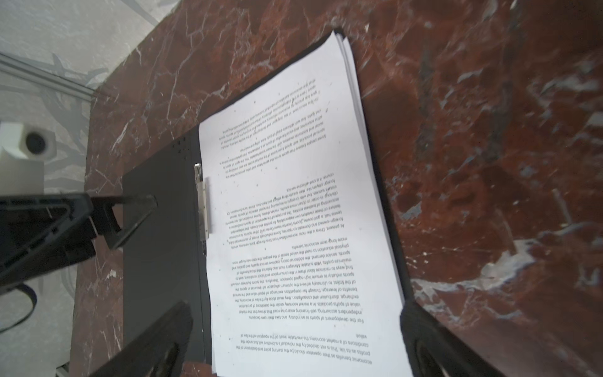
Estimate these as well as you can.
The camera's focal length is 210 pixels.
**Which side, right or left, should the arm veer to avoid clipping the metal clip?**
right

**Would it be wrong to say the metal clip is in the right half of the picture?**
yes

